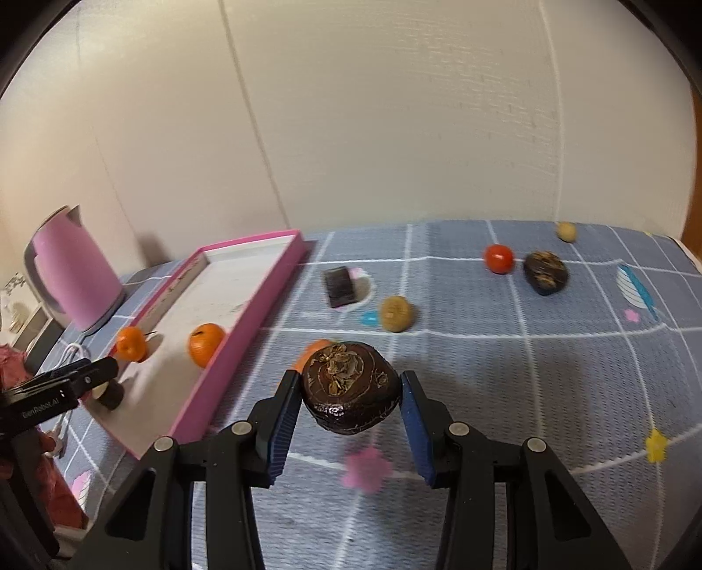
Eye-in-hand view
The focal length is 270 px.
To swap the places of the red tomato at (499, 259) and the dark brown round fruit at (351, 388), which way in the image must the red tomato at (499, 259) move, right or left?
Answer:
left
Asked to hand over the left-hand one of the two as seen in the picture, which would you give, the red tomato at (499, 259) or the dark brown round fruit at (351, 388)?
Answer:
the dark brown round fruit
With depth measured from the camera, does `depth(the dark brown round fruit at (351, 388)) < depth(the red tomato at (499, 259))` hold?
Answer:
yes
